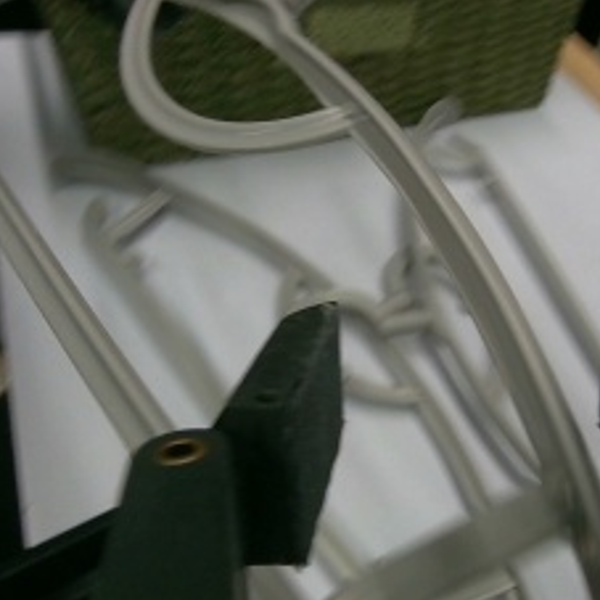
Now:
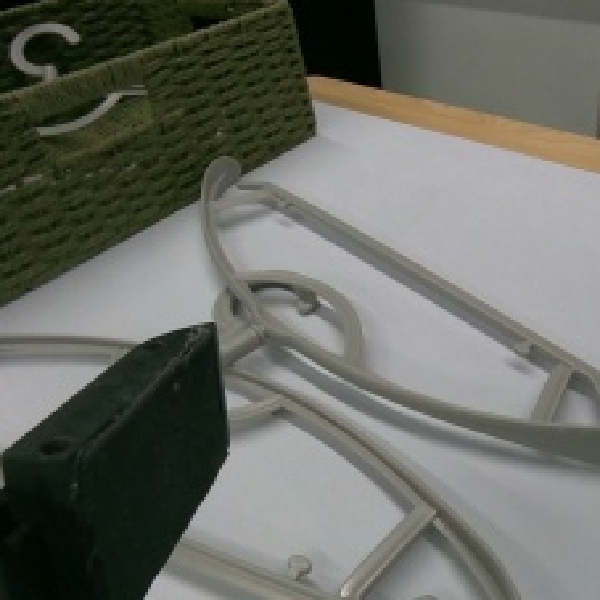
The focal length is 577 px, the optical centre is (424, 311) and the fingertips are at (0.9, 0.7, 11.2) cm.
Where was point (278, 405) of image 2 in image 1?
[415, 400]
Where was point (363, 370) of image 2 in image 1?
[499, 406]
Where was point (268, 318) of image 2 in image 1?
[433, 302]
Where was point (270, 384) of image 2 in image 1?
[414, 374]
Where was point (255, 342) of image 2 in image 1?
[415, 325]
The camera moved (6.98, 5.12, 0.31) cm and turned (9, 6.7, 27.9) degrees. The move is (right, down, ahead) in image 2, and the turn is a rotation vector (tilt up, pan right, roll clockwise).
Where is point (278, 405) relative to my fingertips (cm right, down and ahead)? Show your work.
In image 1: (415, 400)
Lens distortion: small
Corrected for the turn = (415, 400) rotated by (-9, -6.7, -27.9) degrees = (415, 503)
Disparity in x = 415 - 278 = 137 px
Pixels from centre = 415 - 424 = -9 px
Depth = (focal length * move right - pixels from centre * move ahead) / disparity = (577 * 6.98 - (-9) * 0.31) / 137 = (4027.46 - (-2.79)) / 137 = 4030.25 / 137 = 29.4 cm
Right of the camera = (x - centre x) * depth / focal length = (278 - 424) * 29.4 / 577 = -7.4 cm
Down from the camera = (y - centre y) * depth / focal length = (405 - 311) * 29.4 / 577 = 4.8 cm
Offset = (right, down, depth) - fingertips = (-7.4, 4.8, 29.4) - (0.9, 0.7, 11.2) = (-8.3, 4.1, 18.2) cm
Between the fingers? no
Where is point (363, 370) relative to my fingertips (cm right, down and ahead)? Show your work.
In image 1: (499, 406)
Lens distortion: small
Corrected for the turn = (499, 406) rotated by (-9, -6.7, -27.9) degrees = (493, 465)
Disparity in x = 493 - 363 = 130 px
Pixels from centre = 493 - 424 = 69 px
Depth = (focal length * move right - pixels from centre * move ahead) / disparity = (577 * 6.98 - 69 * 0.31) / 130 = (4027.46 - 21.39) / 130 = 4006.07 / 130 = 30.8 cm
Right of the camera = (x - centre x) * depth / focal length = (363 - 424) * 30.8 / 577 = -3.3 cm
Down from the camera = (y - centre y) * depth / focal length = (370 - 311) * 30.8 / 577 = 3.1 cm
Offset = (right, down, depth) - fingertips = (-3.3, 3.1, 30.8) - (0.9, 0.7, 11.2) = (-4.2, 2.4, 19.6) cm
Between the fingers? no
